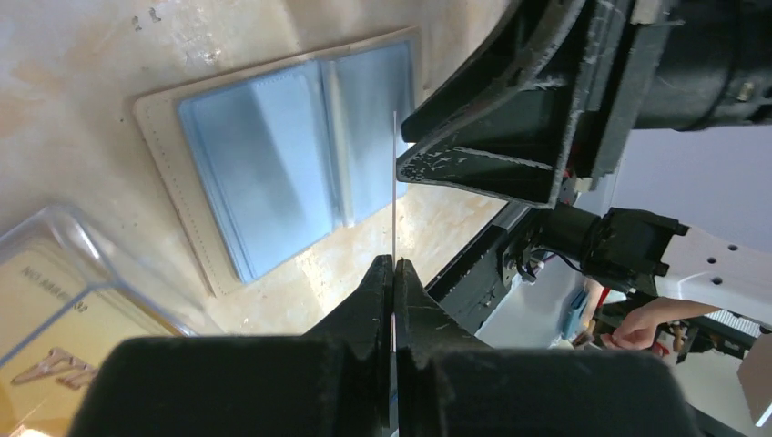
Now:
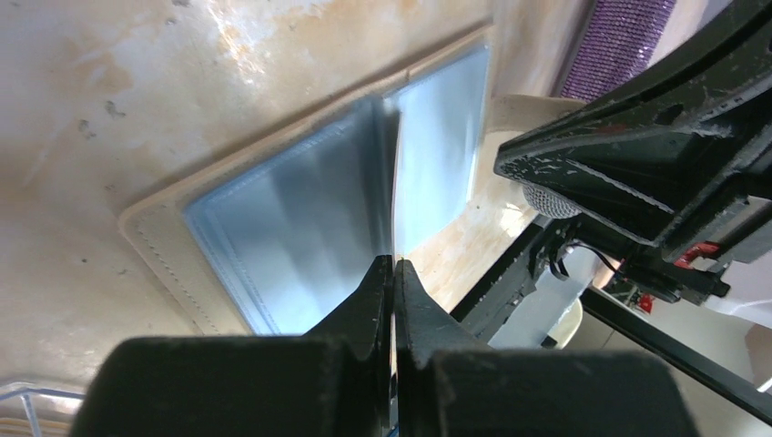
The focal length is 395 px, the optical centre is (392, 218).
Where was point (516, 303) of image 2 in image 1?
[490, 306]
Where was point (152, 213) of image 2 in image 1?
[170, 98]
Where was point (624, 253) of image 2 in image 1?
[583, 252]
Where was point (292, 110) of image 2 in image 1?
[271, 47]
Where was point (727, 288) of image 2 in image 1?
[667, 267]
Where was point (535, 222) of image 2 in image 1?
[497, 223]
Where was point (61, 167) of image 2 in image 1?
[118, 45]
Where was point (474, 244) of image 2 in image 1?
[436, 222]
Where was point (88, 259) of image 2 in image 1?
[125, 120]
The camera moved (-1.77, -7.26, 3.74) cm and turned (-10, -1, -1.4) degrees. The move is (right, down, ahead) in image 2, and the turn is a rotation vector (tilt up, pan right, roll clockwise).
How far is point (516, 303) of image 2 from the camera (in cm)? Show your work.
In image 1: (490, 306)
Lens distortion: small
With the camera's turn undone = (490, 306) rotated by (10, 1, 1.4) degrees = (494, 238)
Parallax in y = 238 - 303 = -65 px
Pixels from centre = 238 - 218 = 20 px
Depth = (focal length · move down - pixels from centre · move ahead) / parallax = (395 · (-7.26) - 20 · 3.74) / (-65) = (-2867.7 - 74.8) / (-65) = -2942.5 / (-65) = 45.3 cm
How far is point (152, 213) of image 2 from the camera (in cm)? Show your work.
In image 1: (170, 98)
Lens distortion: small
With the camera's turn undone = (170, 98) rotated by (10, 1, 1.4) degrees = (167, 13)
Parallax in y = 13 - 213 = -200 px
Pixels from centre = 13 - 218 = -205 px
Depth = (focal length · move down - pixels from centre · move ahead) / parallax = (395 · (-7.26) - (-205) · 3.74) / (-200) = (-2867.7 - (-766.7)) / (-200) = -2101 / (-200) = 10.5 cm
